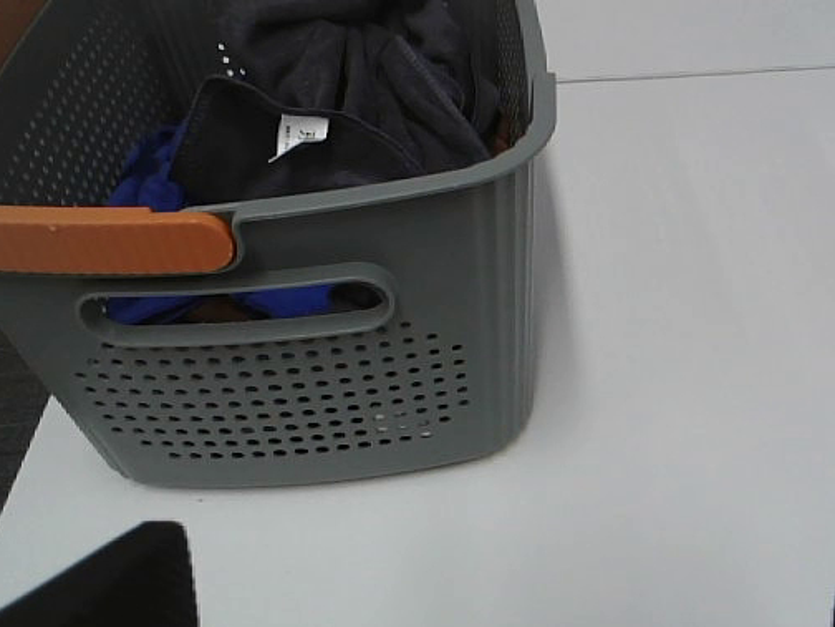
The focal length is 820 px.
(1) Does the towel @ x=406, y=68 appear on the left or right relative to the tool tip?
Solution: left
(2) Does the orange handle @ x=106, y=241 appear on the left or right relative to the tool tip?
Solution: left
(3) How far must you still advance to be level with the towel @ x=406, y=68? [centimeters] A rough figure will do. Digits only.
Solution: 43
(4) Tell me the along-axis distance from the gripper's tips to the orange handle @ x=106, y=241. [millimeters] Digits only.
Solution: 177
